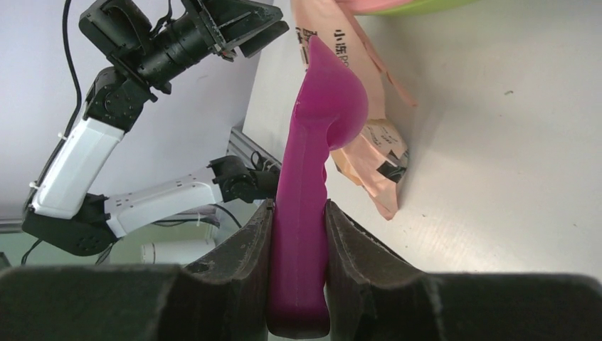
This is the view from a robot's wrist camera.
Query: how far past point (527,268) is point (282,23), depth-wise
Result: 14.3 centimetres.
Query: How far does point (198,185) lie from the point of view of this shot?
Result: 56.5 centimetres.
Query: How far off is point (162,206) from whoever took this picture?
Result: 54.9 centimetres.
Query: Depth estimate for point (243,277), please.
Result: 6.1 centimetres.
Query: Report the depth value at point (209,192).
Result: 57.6 centimetres.
Query: Tell me the distance between point (198,185) and point (252,136).
Result: 28.5 centimetres.
